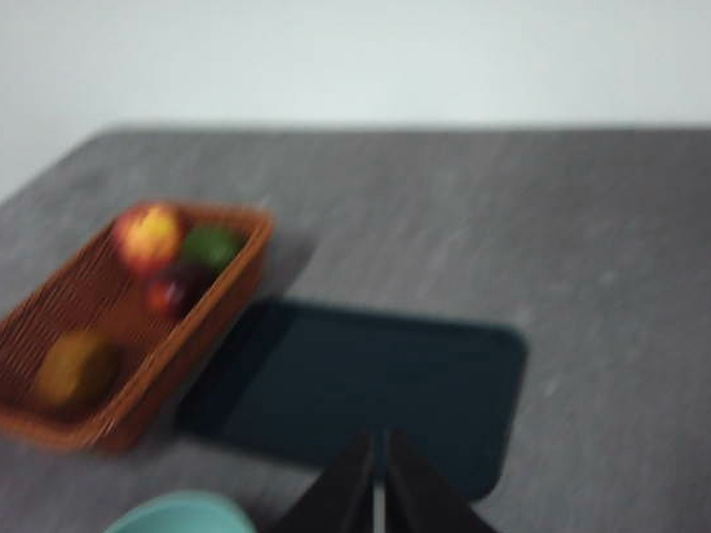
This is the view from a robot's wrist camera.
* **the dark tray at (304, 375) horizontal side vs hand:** Left.
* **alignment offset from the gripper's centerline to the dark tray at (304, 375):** Left: 6 cm; down: 16 cm.
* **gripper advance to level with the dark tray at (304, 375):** 34 cm.
